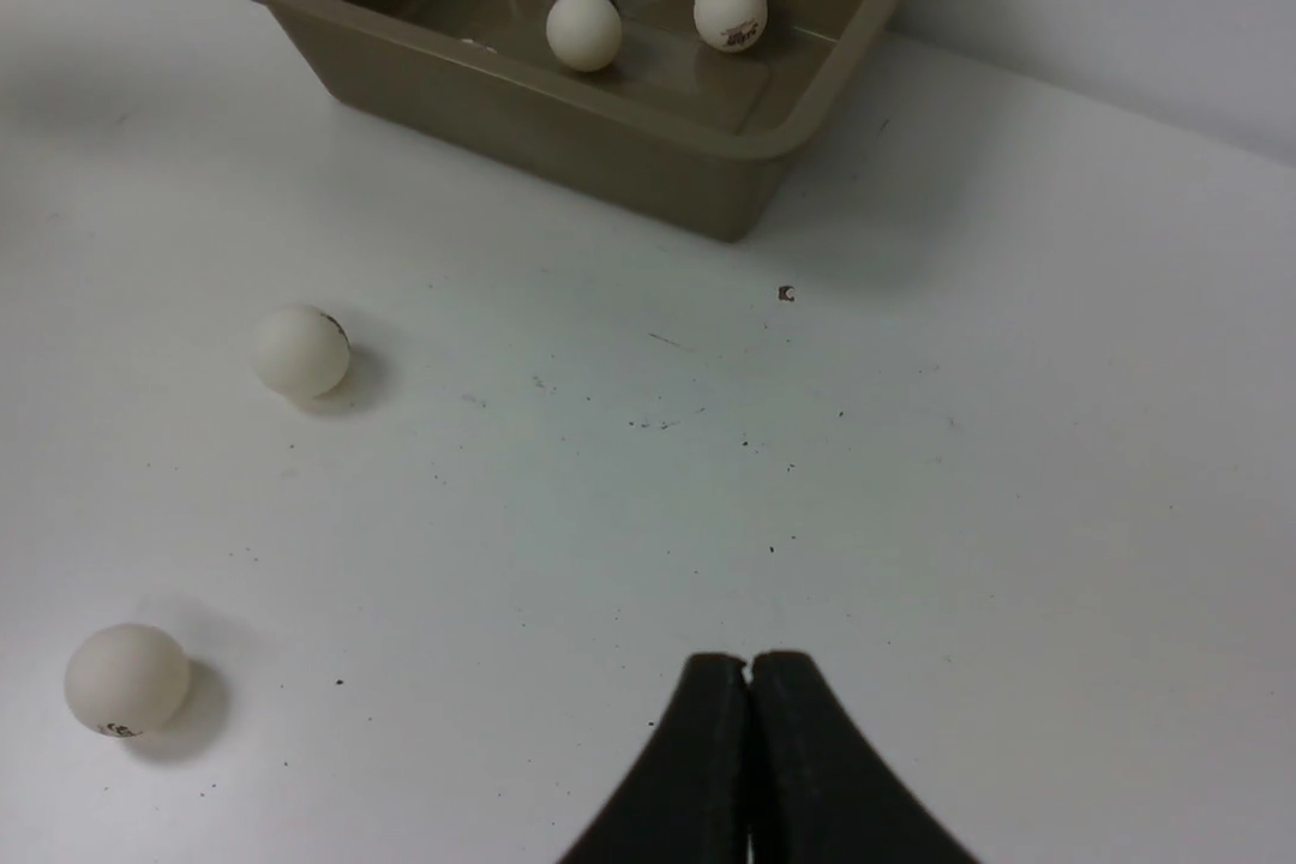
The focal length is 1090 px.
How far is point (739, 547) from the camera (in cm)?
45.9
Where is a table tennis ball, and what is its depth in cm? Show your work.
Pixel: (126, 673)
Edges: (126, 624), (126, 737)
Apparent size = 737 - 624 = 113 px
Real size ≈ 4.0 cm
Distance = focal length * real size / apparent size = 1090 * 4.0 / 113 = 38.6 cm
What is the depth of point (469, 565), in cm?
45.3
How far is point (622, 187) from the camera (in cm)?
53.3
